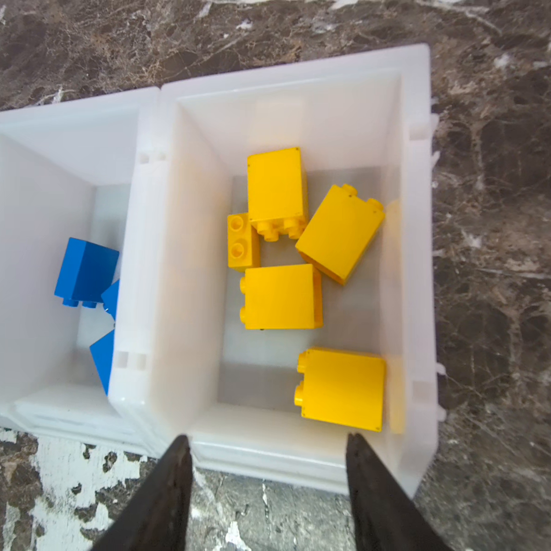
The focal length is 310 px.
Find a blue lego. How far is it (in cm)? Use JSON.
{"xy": [90, 261], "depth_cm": 21.2}
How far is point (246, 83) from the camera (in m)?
0.14
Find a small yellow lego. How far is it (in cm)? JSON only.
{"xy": [338, 395], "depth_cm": 15.3}
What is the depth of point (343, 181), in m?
0.20
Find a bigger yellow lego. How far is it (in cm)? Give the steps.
Pixel: (277, 177)
Opposite edges: (248, 196), (306, 193)
Span in the image = √((306 - 248)² + (196 - 193)²) = 58 px
Actual span ≈ 3.4 cm
Distance = focal length · actual span / span in the image = 310 · 3.4 / 58 = 18.2 cm
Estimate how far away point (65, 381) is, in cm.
22.9
